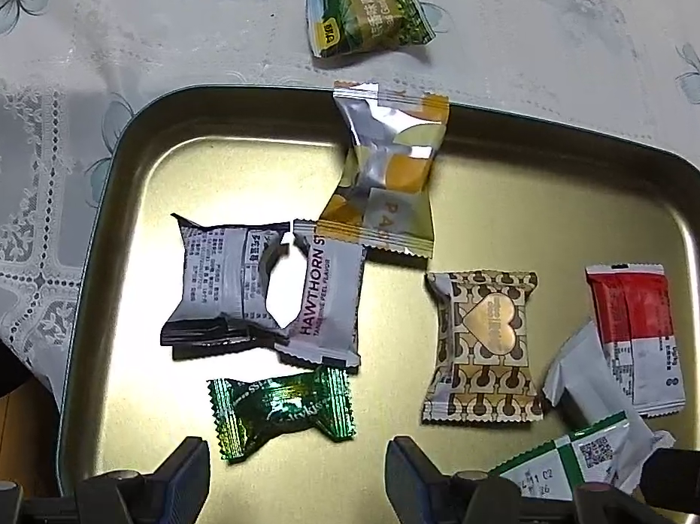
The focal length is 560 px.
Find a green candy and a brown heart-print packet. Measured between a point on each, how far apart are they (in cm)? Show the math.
Green candy: at (283, 416), depth ≈ 22.8 cm
Brown heart-print packet: at (483, 348), depth ≈ 23.6 cm
Gap across the image ≈ 9.1 cm
Depth gap = 23.6 - 22.8 = 0.8 cm
Straight-line distance = √(gap across the image² + depth gap²) = √(9.1² + 0.8²) = 9.1 cm
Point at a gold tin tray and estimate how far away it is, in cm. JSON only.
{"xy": [559, 191], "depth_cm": 26.0}
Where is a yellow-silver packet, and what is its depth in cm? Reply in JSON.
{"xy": [389, 167], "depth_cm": 23.1}
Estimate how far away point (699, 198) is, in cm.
23.9
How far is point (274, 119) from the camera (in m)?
0.258
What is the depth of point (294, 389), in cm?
23.0
